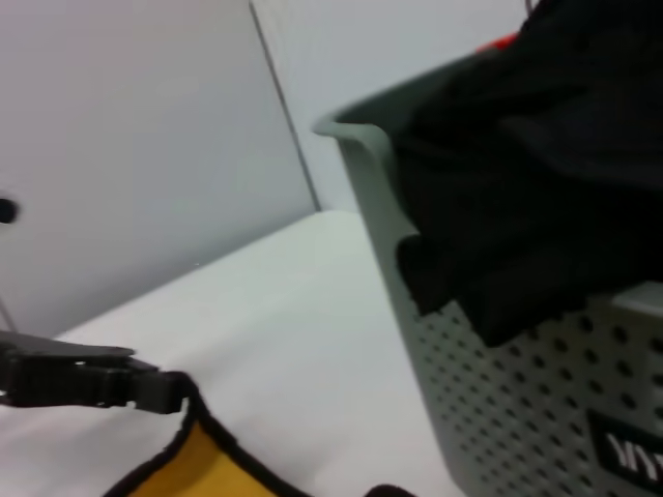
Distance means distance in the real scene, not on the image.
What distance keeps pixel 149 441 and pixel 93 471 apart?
39 mm

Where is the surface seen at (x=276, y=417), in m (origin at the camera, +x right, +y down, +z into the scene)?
(-0.042, 0.113, 0.422)

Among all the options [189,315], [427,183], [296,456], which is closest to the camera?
[427,183]

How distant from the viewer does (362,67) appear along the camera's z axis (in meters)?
0.664

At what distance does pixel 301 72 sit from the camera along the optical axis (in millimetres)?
757

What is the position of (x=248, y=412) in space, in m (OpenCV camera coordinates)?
(-0.063, 0.113, 0.438)

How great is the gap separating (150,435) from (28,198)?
39.8 cm

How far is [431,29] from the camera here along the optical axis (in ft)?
1.855

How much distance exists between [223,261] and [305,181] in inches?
6.57

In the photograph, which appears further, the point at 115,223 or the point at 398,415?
the point at 115,223

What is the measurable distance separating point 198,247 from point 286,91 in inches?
9.02

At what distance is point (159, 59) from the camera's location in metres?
0.752

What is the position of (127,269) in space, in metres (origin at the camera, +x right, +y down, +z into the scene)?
(-0.258, 0.024, 0.772)

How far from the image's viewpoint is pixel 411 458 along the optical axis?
13.85 inches

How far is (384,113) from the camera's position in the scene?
10.88 inches

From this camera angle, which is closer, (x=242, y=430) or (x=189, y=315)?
(x=242, y=430)

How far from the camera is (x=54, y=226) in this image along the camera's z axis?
734 millimetres

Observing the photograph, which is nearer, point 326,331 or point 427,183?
point 427,183

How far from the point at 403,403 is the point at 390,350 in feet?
0.223

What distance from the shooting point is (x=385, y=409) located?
1.307ft

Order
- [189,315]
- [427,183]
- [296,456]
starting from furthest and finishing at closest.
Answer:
[189,315] > [296,456] > [427,183]

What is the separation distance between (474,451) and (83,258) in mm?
598

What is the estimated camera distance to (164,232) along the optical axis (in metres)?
0.782
